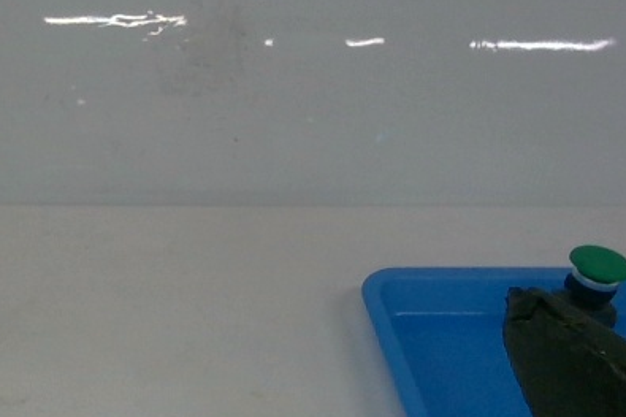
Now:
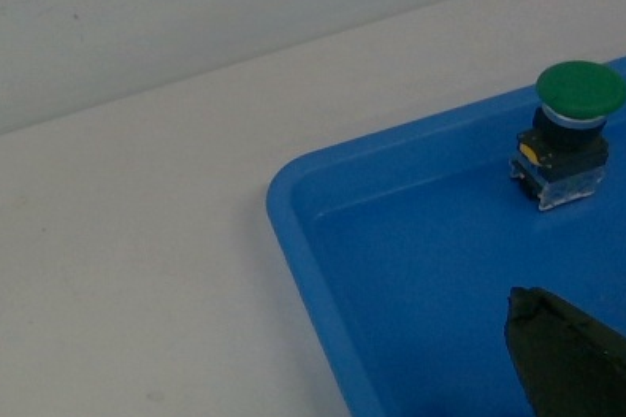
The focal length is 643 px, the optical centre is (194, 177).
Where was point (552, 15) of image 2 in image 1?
[589, 234]
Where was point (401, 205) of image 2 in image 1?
[457, 324]
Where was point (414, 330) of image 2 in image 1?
[456, 402]
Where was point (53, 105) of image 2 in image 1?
[195, 197]
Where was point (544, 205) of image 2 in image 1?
hidden
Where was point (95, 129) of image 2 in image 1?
[228, 221]
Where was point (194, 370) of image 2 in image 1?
[288, 387]
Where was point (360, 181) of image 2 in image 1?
[430, 298]
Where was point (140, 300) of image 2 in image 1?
[252, 335]
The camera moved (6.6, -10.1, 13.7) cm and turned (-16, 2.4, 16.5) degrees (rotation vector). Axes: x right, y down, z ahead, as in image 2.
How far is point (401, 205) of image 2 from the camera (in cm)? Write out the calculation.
Match in image 1: (457, 324)
Lens distortion: small
Without the rotation = (457, 324) rotated by (16, -2.4, -16.5) degrees = (429, 69)
Parallax in y = 69 - 205 = -136 px
Pixels from centre = 69 - 177 = -108 px
Depth = (focal length · move down - pixels from centre · move ahead) / parallax = (643 · (-10.1) - (-108) · 13.7) / (-136) = (-6494.3 - (-1479.6)) / (-136) = -5014.7 / (-136) = 36.9 cm
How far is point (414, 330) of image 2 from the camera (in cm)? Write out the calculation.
Match in image 1: (456, 402)
Lens distortion: small
Without the rotation = (456, 402) rotated by (16, -2.4, -16.5) degrees = (441, 140)
Parallax in y = 140 - 330 = -190 px
Pixels from centre = 140 - 177 = -37 px
Depth = (focal length · move down - pixels from centre · move ahead) / parallax = (643 · (-10.1) - (-37) · 13.7) / (-190) = (-6494.3 - (-506.9)) / (-190) = -5987.4 / (-190) = 31.5 cm
